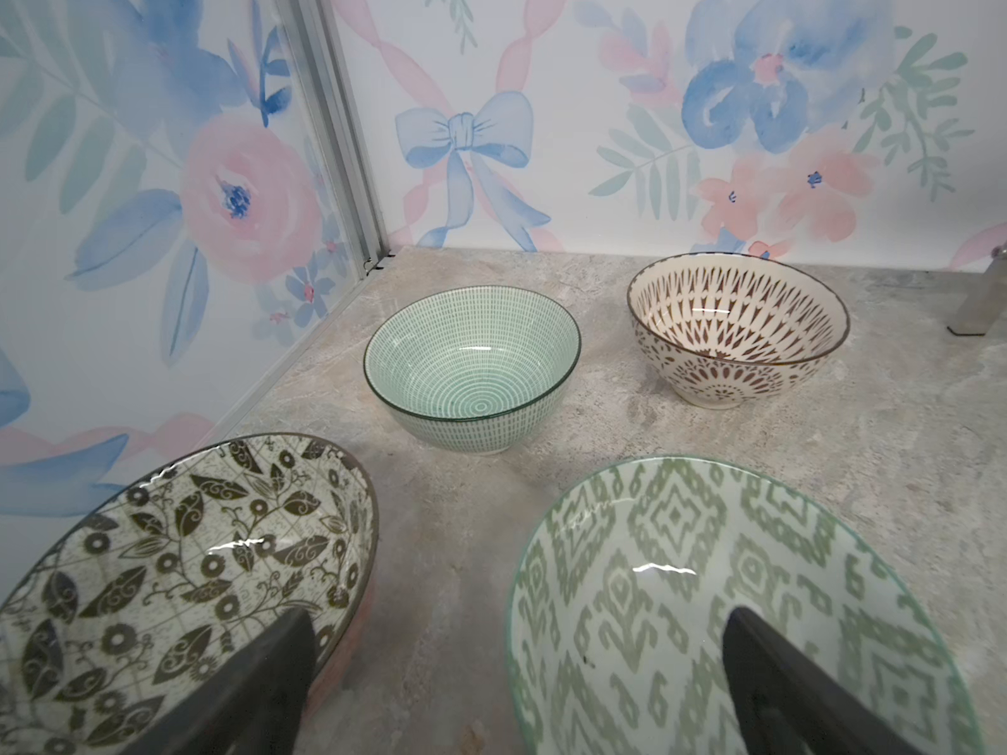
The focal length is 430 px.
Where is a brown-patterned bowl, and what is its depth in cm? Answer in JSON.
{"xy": [741, 324], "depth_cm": 28.2}
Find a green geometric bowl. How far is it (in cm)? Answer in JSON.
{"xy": [471, 358], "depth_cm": 26.5}
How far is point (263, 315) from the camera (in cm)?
38.1
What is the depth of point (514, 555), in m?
0.20
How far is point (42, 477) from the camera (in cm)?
23.7
